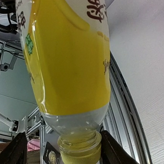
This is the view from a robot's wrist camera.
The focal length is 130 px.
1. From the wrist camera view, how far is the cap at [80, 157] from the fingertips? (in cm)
about 2.3 cm
